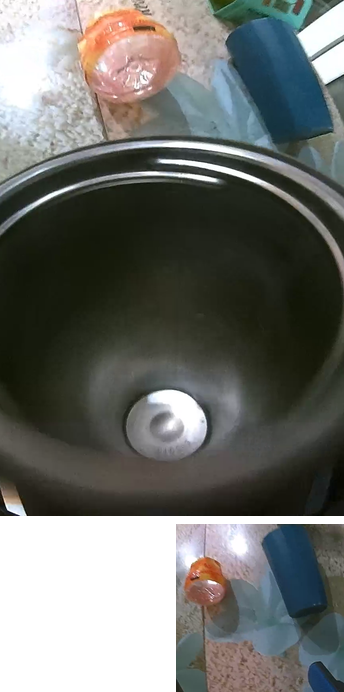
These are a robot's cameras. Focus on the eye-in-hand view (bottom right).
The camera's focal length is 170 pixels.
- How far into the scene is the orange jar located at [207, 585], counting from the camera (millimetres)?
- Seen from the camera, the orange jar located at [207, 585] lies at a depth of 236 millimetres.
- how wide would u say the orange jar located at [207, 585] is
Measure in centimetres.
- The breadth of the orange jar located at [207, 585] is about 6.3 centimetres.
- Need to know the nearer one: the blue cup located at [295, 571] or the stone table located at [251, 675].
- When the blue cup located at [295, 571] and the stone table located at [251, 675] are compared by distance to the camera, the closer is the blue cup.
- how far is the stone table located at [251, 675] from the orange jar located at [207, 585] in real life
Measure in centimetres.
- Straight-line distance, the orange jar located at [207, 585] to the stone table located at [251, 675]: 14.4 centimetres.
